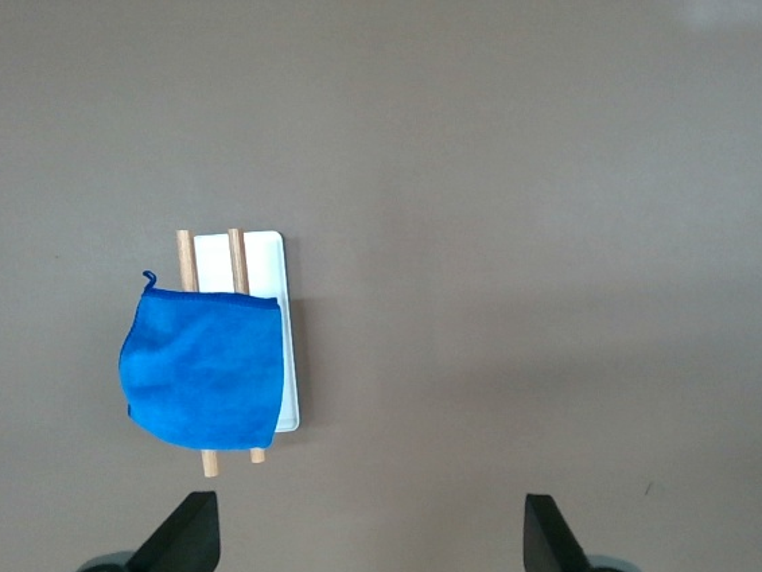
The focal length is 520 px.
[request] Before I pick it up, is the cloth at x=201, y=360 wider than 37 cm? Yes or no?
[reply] No.
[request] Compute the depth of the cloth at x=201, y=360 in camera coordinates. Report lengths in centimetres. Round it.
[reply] 48 cm.
